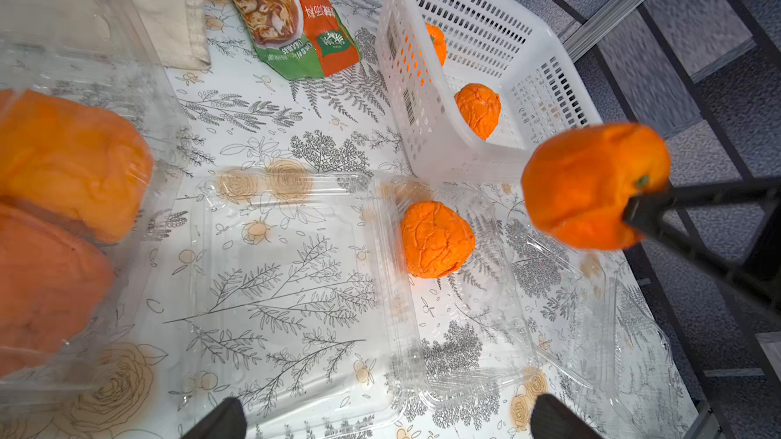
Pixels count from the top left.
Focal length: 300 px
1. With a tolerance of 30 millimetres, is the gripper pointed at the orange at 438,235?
nope
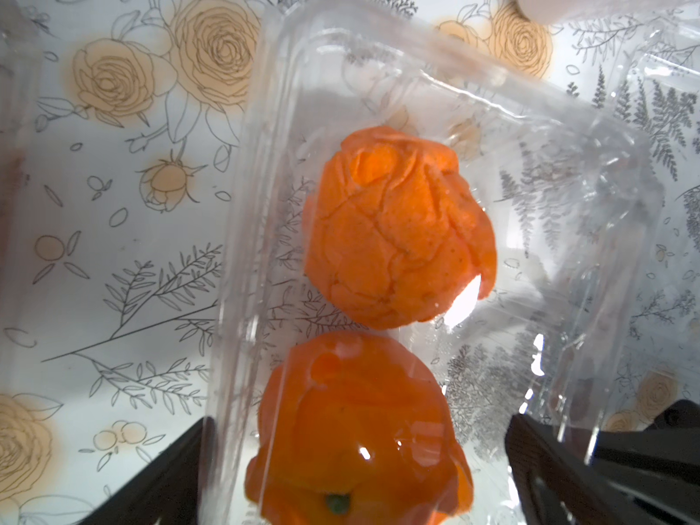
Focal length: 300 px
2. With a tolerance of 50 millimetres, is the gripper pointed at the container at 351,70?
nope
